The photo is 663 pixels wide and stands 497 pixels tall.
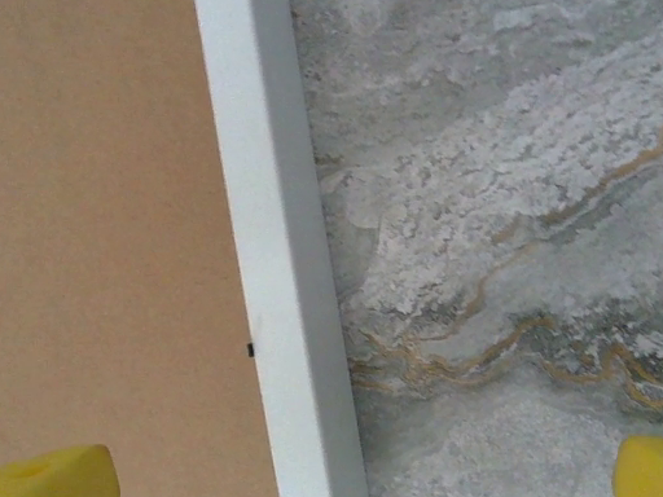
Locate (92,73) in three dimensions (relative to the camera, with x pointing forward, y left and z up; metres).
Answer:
(0.201, 0.091, 0.067)

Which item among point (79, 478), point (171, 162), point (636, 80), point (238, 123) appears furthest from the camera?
point (171, 162)

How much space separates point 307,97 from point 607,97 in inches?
3.48

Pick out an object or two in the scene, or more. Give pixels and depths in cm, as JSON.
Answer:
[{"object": "marbled bench", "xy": [527, 221], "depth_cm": 13.9}]

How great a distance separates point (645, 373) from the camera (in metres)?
0.13

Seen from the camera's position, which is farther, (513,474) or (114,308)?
(114,308)

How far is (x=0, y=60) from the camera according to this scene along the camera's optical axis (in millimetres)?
221

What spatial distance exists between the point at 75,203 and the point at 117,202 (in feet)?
0.07

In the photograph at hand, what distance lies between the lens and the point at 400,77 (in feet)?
0.50

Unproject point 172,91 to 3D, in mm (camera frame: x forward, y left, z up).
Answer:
(186, 56, 56)

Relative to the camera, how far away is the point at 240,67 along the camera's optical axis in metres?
0.15

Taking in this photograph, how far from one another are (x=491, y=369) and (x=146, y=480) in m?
0.15

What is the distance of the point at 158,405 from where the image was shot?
0.660ft

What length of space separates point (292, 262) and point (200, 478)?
0.11 meters

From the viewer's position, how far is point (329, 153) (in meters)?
0.16

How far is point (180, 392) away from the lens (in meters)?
0.20

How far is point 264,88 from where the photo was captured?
148 millimetres

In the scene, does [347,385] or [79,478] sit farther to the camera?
[347,385]
